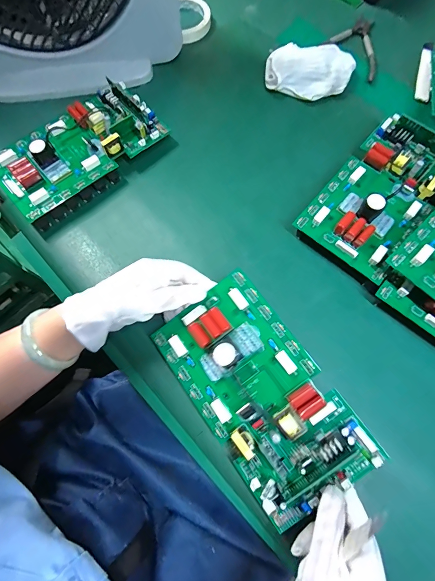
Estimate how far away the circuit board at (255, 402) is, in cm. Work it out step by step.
Edges: (208, 291), (348, 486)
Physical span ≈ 24.0 cm
Span in pixels = √((348 - 208)² + (486 - 291)²) = 240 px
Focal length ≈ 320 px
Distance from the camera = focal length · physical span / span in pixels = 320 · 24.0 / 240 = 32.0 cm
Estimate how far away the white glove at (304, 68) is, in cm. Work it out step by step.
Edges: (264, 66), (354, 70)
Physical span ≈ 14.2 cm
Span in pixels = √((354 - 264)² + (70 - 66)²) = 90 px
Distance from the camera = focal length · physical span / span in pixels = 320 · 14.2 / 90 = 50.5 cm
